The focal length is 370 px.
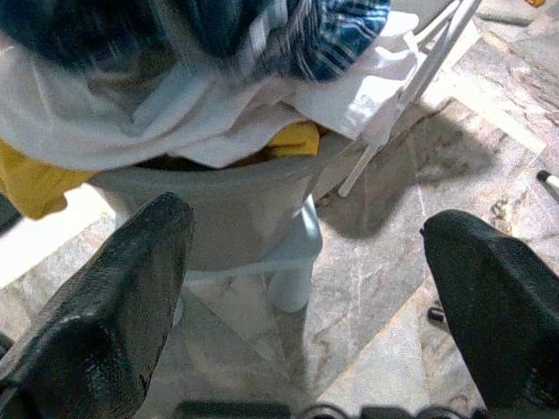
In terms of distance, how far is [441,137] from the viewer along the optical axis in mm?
1059

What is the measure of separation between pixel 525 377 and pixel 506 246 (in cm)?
2.5

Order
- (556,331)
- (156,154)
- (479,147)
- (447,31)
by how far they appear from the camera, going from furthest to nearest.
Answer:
(479,147)
(447,31)
(156,154)
(556,331)

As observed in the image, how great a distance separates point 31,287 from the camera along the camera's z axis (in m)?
0.749

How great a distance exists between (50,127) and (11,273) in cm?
73.3

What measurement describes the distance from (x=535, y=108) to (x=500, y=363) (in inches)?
54.50

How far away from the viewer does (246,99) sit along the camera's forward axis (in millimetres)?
207

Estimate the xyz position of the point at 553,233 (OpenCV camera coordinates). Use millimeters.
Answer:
(719, 64, 960)

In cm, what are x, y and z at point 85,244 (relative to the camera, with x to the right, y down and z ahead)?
(-42.0, 7.7, 80.2)

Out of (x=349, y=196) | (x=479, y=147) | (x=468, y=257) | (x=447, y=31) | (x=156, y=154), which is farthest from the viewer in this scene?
(x=479, y=147)

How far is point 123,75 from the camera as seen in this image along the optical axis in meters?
0.198

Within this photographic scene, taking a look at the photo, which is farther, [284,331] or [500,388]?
[284,331]

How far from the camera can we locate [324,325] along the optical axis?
78.2 cm

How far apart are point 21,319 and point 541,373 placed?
2.871ft

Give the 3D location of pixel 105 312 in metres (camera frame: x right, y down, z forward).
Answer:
(-0.027, 0.016, 0.058)

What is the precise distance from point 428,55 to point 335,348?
2.039 feet

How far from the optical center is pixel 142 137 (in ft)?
0.653

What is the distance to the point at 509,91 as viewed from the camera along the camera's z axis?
3.885 feet

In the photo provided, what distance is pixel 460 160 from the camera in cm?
103.0

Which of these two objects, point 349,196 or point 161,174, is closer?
point 161,174

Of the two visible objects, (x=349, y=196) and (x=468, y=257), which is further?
(x=349, y=196)

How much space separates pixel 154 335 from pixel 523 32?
1692mm

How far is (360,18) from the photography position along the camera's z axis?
212 mm
